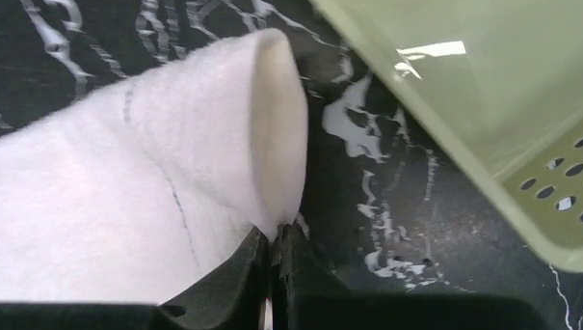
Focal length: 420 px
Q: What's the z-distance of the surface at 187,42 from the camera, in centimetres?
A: The depth is 22.2 centimetres.
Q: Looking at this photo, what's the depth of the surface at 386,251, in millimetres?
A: The surface at 386,251 sits about 225 millimetres away.
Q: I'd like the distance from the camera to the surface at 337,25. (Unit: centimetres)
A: Maybe 20.9 centimetres.
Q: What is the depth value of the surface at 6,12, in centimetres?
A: 23.2 centimetres or so.
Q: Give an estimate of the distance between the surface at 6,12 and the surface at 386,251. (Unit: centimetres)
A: roughly 24.5 centimetres
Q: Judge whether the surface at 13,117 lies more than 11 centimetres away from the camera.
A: yes
